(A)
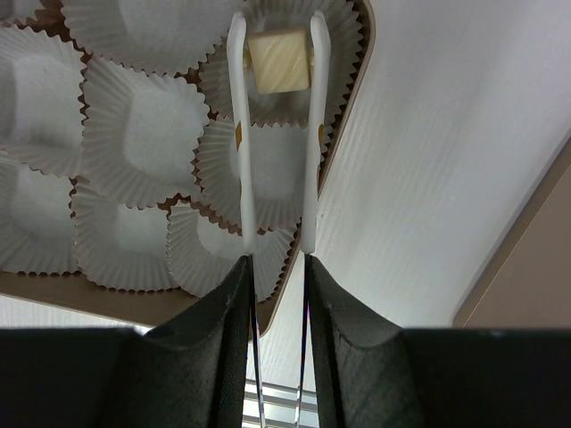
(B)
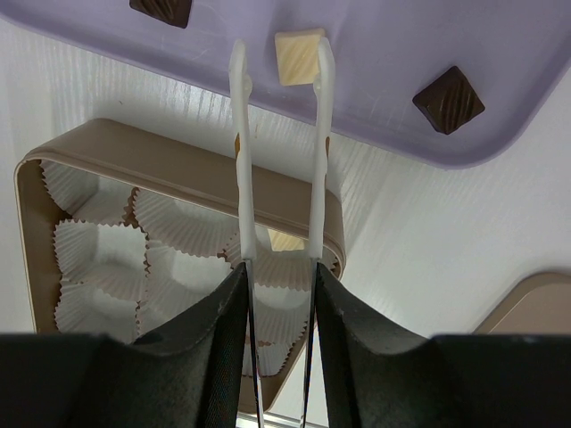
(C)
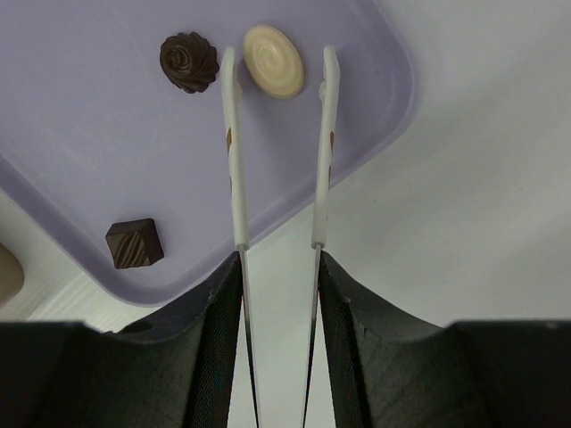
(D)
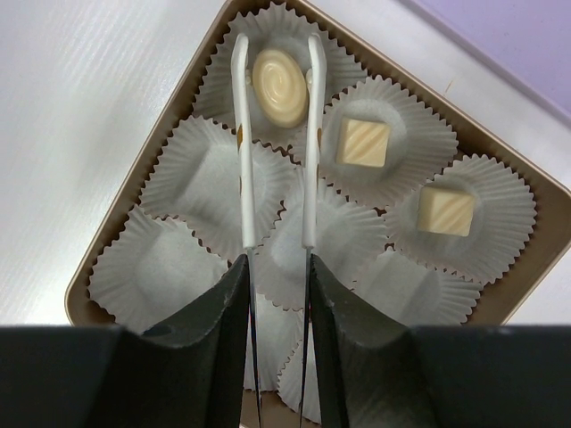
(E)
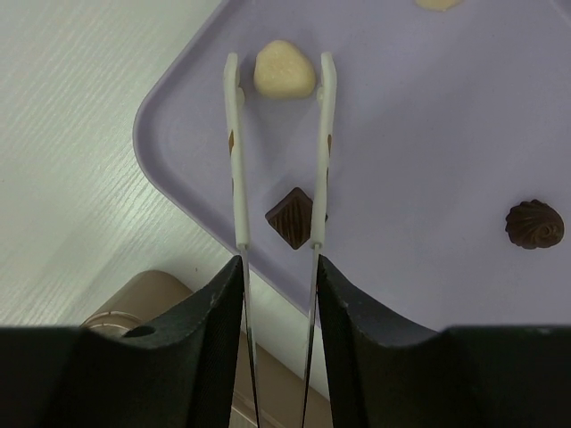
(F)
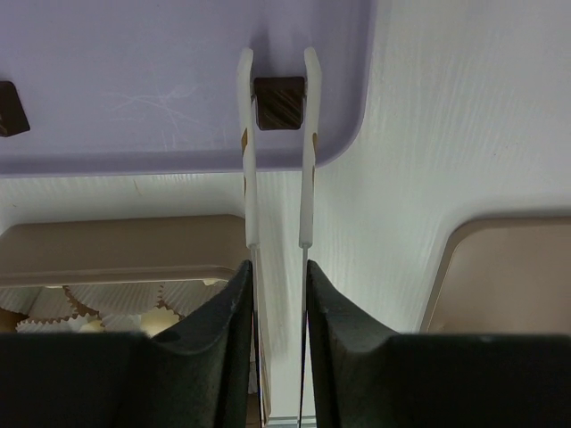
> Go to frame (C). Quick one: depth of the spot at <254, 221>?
The camera's distance to the spot at <254, 221> comes out to 21.0 cm.
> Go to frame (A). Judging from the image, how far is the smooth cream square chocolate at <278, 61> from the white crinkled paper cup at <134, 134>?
The smooth cream square chocolate at <278, 61> and the white crinkled paper cup at <134, 134> sit about 10.5 cm from each other.
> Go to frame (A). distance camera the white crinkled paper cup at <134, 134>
The depth of the white crinkled paper cup at <134, 134> is 19.9 cm.
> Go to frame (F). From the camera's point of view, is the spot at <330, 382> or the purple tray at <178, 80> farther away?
From the camera's viewpoint, the farther of the purple tray at <178, 80> and the spot at <330, 382> is the purple tray at <178, 80>.
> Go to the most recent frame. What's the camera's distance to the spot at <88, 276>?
The image puts the spot at <88, 276> at a depth of 19.7 cm.
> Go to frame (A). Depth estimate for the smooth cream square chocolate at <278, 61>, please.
Along the camera's viewing axis, the smooth cream square chocolate at <278, 61> is 13.8 cm out.
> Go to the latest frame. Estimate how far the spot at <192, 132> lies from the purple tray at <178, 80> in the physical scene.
The segment joining the purple tray at <178, 80> and the spot at <192, 132> has a length of 2.9 cm.
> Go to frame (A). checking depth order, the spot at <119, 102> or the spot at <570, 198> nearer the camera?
When the spot at <119, 102> and the spot at <570, 198> are compared by distance to the camera, the closer is the spot at <119, 102>.
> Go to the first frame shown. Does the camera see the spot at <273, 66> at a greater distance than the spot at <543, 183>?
no
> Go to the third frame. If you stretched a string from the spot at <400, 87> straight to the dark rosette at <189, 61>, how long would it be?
The direct distance between the spot at <400, 87> and the dark rosette at <189, 61> works out to 11.0 cm.
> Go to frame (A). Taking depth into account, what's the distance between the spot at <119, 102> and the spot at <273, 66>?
From the spot at <119, 102> to the spot at <273, 66> it is 9.6 cm.
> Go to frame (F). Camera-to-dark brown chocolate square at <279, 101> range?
Relative to the camera, the dark brown chocolate square at <279, 101> sits at a depth of 18.2 cm.
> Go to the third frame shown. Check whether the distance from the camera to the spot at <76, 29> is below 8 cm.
no
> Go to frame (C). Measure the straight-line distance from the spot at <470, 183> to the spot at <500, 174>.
The spot at <470, 183> and the spot at <500, 174> are 1.7 cm apart.
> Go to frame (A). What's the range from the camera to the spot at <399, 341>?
The camera depth at the spot at <399, 341> is 4.0 cm.
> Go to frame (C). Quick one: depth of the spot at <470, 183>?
The camera's distance to the spot at <470, 183> comes out to 20.2 cm.
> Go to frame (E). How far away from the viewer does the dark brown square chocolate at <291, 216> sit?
Measured from the camera, the dark brown square chocolate at <291, 216> is 19.3 cm away.
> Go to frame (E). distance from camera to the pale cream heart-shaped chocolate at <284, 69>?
Relative to the camera, the pale cream heart-shaped chocolate at <284, 69> sits at a depth of 17.7 cm.
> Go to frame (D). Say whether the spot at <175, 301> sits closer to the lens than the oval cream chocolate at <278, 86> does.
no
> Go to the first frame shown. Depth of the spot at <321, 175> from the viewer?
The distance between the lens and the spot at <321, 175> is 17.0 cm.
